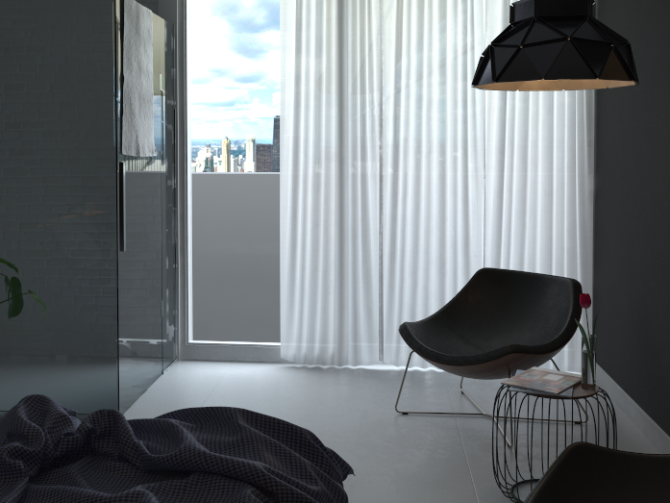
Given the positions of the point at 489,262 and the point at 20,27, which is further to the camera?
the point at 489,262

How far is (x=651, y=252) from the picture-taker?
13.2ft

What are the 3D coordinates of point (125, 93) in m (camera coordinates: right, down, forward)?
(-1.04, -0.78, 4.13)

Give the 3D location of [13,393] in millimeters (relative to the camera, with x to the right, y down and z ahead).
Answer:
(-1609, 713, 4222)

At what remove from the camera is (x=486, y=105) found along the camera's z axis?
5.02 metres

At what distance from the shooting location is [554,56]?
294 centimetres

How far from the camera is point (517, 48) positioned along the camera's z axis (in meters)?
2.98

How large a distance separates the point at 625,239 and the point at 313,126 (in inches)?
73.8

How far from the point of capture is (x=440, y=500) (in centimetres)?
334

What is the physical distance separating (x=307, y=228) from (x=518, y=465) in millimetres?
2037

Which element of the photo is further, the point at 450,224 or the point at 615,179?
the point at 450,224

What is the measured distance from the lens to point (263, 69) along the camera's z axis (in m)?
5.20

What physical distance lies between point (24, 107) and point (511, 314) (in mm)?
2699

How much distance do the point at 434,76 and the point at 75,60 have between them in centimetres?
214

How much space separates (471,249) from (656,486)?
8.91 ft

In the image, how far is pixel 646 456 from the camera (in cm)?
259

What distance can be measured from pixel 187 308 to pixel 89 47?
1932mm

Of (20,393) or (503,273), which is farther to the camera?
(503,273)

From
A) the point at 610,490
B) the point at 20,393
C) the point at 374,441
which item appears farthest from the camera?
the point at 20,393

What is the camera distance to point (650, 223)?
402 centimetres

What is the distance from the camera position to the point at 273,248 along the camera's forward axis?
210 inches

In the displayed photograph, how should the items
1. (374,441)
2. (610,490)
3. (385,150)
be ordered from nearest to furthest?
(610,490) → (374,441) → (385,150)

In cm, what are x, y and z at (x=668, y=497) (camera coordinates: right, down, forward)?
(92, 68, 249)
